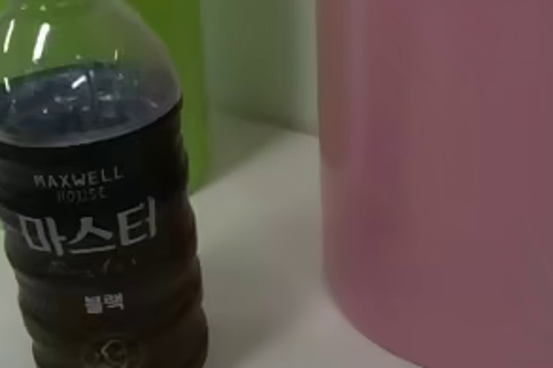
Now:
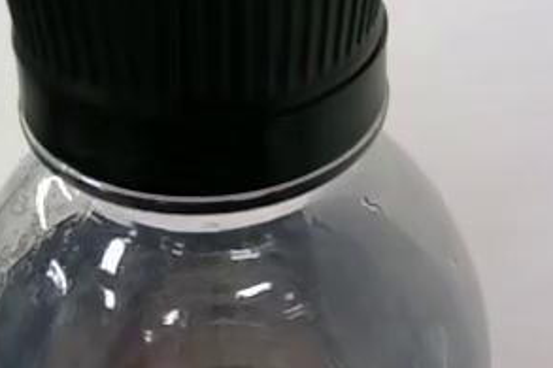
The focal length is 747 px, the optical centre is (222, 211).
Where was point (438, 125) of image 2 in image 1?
out of view
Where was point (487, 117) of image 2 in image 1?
out of view
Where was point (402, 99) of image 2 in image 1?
out of view
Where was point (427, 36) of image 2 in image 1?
out of view
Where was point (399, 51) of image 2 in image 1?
out of view
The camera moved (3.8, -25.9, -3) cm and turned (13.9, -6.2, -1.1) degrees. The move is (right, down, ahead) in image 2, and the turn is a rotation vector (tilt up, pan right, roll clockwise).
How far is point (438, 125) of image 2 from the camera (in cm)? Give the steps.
Same point in image 1: out of view, so can't triangulate
Estimated depth: about 31.9 cm
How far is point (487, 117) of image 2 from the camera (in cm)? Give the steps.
Same point in image 1: out of view, so can't triangulate
Estimated depth: about 30.4 cm
